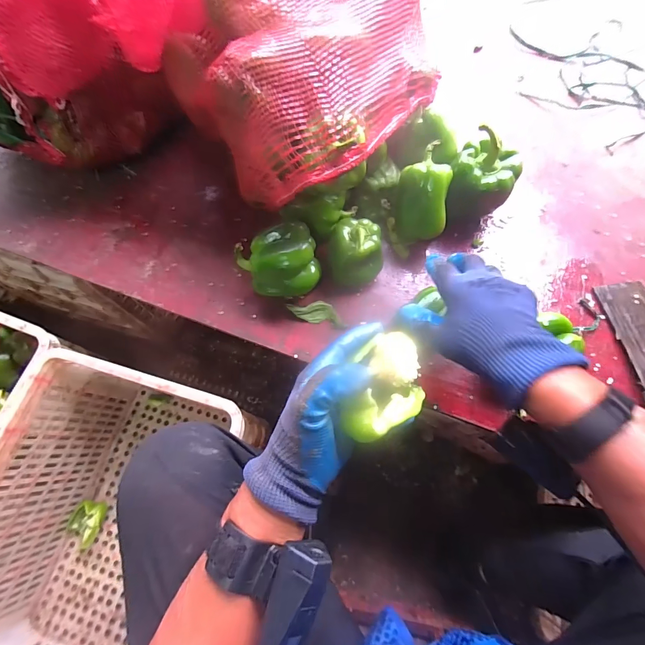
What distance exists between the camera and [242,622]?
9.82 inches

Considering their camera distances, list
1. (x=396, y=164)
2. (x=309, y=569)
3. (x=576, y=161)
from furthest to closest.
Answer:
1. (x=576, y=161)
2. (x=396, y=164)
3. (x=309, y=569)

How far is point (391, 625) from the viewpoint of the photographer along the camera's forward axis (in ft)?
1.139

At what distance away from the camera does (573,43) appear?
64.9 cm

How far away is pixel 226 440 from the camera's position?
14.37 inches

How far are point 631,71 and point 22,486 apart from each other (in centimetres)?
125.0

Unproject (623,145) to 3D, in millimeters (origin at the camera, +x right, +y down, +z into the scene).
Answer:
(474, -279, 553)

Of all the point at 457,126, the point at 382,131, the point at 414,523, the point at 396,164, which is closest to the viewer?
the point at 382,131

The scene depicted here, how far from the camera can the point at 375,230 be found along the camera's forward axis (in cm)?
46.5

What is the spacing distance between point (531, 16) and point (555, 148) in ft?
1.175

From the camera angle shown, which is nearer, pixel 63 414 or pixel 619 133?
pixel 619 133

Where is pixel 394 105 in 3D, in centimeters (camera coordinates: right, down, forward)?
(8.2, -24.8, 40.2)

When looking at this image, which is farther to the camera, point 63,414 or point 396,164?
point 63,414

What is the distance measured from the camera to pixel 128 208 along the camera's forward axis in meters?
0.569

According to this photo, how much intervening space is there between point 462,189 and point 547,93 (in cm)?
34.0

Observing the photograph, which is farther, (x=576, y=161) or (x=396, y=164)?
(x=576, y=161)

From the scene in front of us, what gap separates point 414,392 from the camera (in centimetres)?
32.5

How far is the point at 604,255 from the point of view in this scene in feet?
1.618

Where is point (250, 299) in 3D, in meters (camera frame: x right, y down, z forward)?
(-0.103, -0.032, 0.502)

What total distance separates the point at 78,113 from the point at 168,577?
1.925ft

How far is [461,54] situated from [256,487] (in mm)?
815

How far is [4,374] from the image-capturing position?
65.2cm

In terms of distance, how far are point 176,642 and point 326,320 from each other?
349 millimetres
